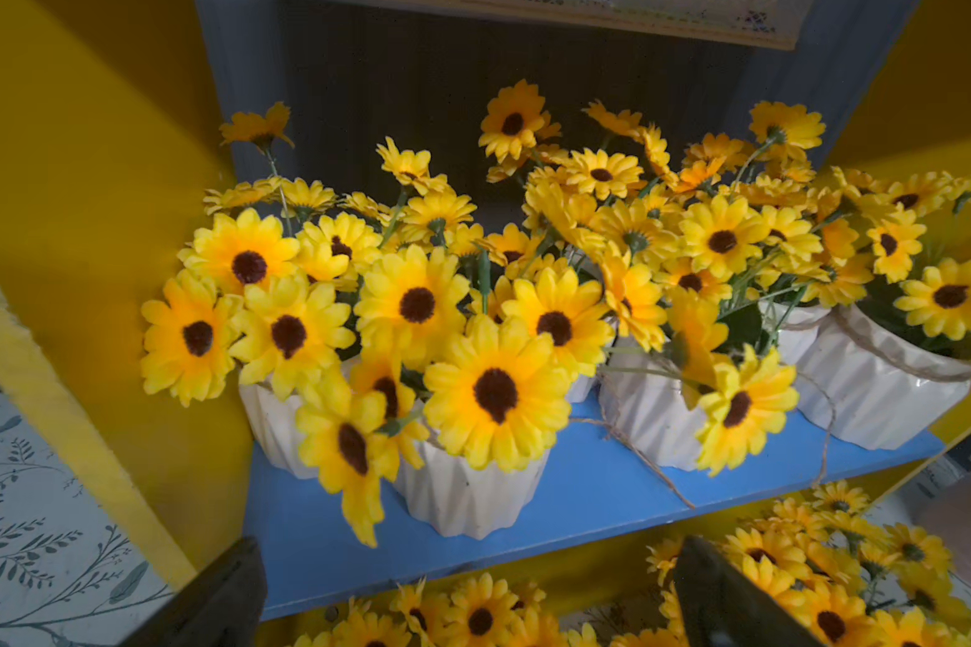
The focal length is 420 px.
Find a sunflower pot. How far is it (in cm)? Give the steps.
Pixel: (890, 385)
Endpoints: (858, 445), (903, 339)
Size in the image = sqrt((903 - 858)^2 + (445 - 339)^2) = 115 px
Actual size: about 7.9 cm
Distance = focal length * actual size / size in the image = 420 * 7.9 / 115 = 28.9 cm
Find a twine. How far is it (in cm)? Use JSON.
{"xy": [861, 341], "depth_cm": 28.4}
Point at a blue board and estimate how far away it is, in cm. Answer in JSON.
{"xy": [599, 497], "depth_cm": 25.5}
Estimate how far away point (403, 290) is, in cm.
13.8
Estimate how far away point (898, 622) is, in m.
0.209
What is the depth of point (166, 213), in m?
0.159
